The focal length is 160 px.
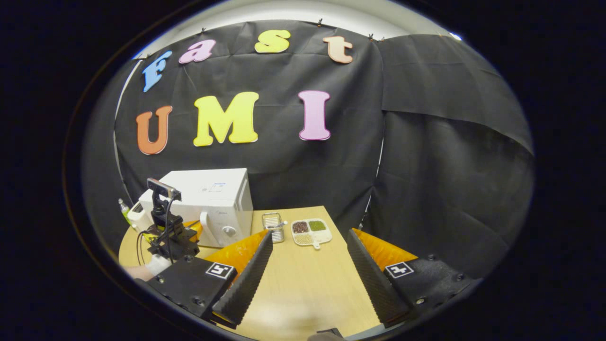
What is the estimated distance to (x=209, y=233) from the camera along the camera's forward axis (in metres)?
0.385

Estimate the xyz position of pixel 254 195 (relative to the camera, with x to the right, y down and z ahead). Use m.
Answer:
(-0.284, 0.140, 0.854)

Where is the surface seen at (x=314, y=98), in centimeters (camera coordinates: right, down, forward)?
(6.1, -45.9, 70.3)

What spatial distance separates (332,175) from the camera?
0.899 meters

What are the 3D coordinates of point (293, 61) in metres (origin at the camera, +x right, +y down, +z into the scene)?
(-0.054, -0.704, 0.600)

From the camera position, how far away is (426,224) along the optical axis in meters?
0.562

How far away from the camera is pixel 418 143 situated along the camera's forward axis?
0.606m

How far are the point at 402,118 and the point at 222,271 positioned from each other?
964 mm

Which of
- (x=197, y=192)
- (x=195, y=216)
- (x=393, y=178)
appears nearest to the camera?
(x=195, y=216)

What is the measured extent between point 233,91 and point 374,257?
88.0cm

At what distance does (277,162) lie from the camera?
0.805 m

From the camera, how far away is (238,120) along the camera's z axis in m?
0.688

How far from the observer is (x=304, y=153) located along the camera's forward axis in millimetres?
814

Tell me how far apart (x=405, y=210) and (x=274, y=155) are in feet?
2.749

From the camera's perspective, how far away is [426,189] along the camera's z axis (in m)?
0.584

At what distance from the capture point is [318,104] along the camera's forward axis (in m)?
0.720

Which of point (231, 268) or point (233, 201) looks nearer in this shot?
point (231, 268)

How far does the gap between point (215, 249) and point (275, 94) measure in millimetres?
860

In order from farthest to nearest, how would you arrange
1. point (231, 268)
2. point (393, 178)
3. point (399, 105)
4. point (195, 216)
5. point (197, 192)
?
point (393, 178)
point (399, 105)
point (197, 192)
point (195, 216)
point (231, 268)

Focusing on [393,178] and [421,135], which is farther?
[393,178]

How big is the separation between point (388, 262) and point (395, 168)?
880 millimetres

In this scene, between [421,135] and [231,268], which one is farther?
[421,135]

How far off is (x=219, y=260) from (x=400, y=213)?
3.160 feet
